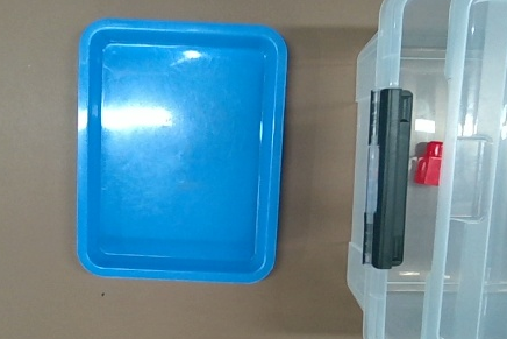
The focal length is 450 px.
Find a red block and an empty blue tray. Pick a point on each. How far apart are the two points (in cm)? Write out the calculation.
Red block: at (430, 162), depth ≈ 57.8 cm
Empty blue tray: at (91, 159), depth ≈ 59.5 cm
Difference across the image ≈ 44.1 cm
Depth difference = 59.5 - 57.8 = 1.7 cm
Straight-line distance = √(difference across the image² + depth difference²) = √(44.1² + 1.7²) = 44.1 cm
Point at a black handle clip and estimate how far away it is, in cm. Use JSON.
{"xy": [390, 177], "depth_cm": 44.0}
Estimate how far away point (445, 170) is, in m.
0.445
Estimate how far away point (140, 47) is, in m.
0.591
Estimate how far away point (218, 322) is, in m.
0.640
